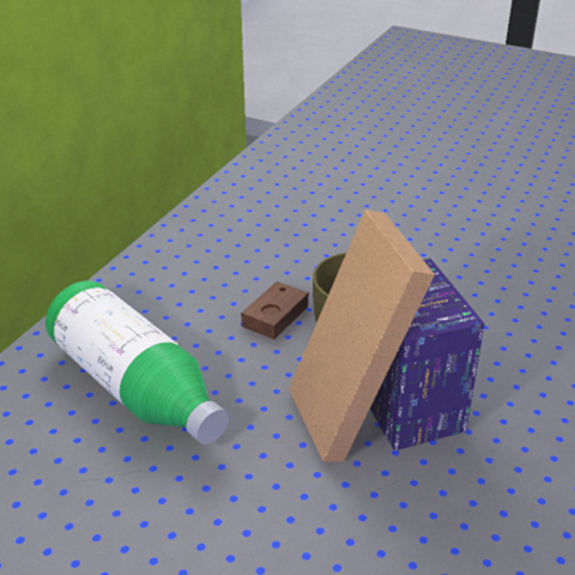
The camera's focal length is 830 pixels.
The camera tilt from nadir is 54°.
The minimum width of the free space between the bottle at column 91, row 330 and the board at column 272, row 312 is 9 centimetres.
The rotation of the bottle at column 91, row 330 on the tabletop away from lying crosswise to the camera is 48°.
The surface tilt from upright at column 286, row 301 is 90°.
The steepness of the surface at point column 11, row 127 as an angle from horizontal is 90°.
